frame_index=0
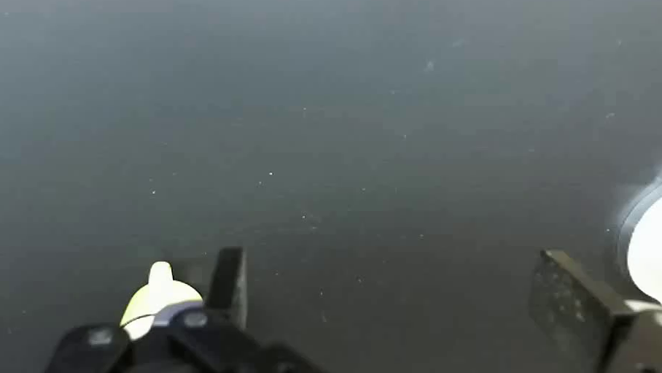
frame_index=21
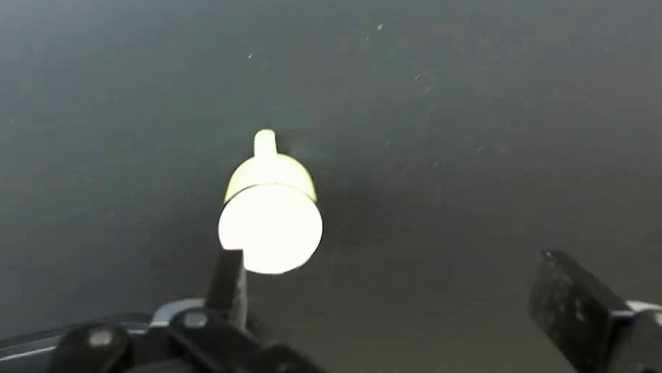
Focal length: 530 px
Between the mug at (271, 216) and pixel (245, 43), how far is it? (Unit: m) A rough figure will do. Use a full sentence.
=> Pixel (245, 43) and the mug at (271, 216) are 0.16 metres apart.
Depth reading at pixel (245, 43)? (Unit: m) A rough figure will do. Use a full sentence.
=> Seen from the camera, pixel (245, 43) lies at a depth of 0.49 metres.
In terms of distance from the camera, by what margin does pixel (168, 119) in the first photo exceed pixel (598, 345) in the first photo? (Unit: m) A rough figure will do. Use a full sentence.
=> Along the optical axis, pixel (168, 119) in the first photo is offset behind pixel (598, 345) in the first photo by 0.38 metres.
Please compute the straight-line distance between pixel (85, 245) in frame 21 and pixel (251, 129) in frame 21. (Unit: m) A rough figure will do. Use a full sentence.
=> The vector from pixel (85, 245) in frame 21 to pixel (251, 129) in frame 21 has a length of 0.22 metres.
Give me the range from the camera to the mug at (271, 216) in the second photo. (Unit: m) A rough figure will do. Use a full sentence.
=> The camera sees the mug at (271, 216) in the second photo at a depth of 0.46 metres.
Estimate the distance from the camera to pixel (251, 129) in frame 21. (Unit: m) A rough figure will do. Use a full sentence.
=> Pixel (251, 129) in frame 21 sits 0.52 metres from the camera.
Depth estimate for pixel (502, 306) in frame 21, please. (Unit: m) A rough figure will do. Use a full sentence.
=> Measured from the camera, pixel (502, 306) in frame 21 is 0.65 metres away.
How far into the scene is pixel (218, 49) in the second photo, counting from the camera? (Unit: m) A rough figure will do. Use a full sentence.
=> The depth of pixel (218, 49) in the second photo is 0.49 metres.
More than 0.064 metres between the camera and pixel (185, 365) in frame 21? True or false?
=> true
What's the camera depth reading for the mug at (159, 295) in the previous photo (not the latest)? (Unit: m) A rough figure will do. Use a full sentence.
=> In camera coordinates, the mug at (159, 295) in the previous photo (not the latest) has a depth of 0.50 metres.
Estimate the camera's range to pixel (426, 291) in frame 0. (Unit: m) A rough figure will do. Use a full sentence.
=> Looking through the camera, pixel (426, 291) in frame 0 is about 0.63 metres away.
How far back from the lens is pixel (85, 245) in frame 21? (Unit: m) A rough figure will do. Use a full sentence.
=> The distance from the camera to pixel (85, 245) in frame 21 comes out to 0.56 metres.
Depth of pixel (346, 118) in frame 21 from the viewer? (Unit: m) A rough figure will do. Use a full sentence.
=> Looking through the camera, pixel (346, 118) in frame 21 is about 0.53 metres away.
